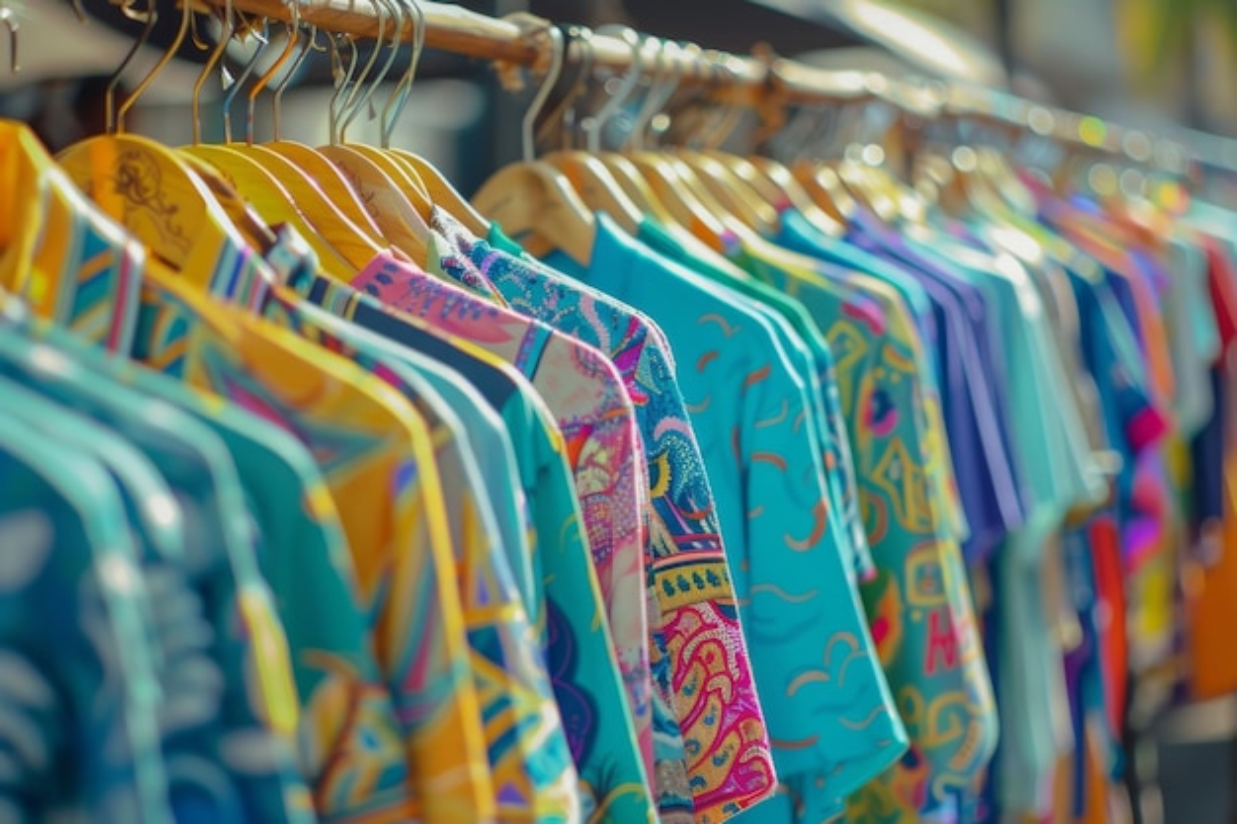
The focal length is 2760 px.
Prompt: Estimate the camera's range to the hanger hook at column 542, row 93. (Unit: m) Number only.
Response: 1.55

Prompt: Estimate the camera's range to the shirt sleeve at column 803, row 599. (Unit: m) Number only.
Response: 1.44

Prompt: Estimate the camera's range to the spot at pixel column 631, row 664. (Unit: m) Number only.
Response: 1.23

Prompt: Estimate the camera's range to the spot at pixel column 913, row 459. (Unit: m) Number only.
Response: 1.56

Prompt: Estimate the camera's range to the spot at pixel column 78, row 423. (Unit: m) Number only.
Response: 0.98

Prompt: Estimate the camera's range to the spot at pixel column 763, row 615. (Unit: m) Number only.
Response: 1.45

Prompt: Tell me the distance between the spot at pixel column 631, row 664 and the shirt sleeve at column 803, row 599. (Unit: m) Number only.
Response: 0.23

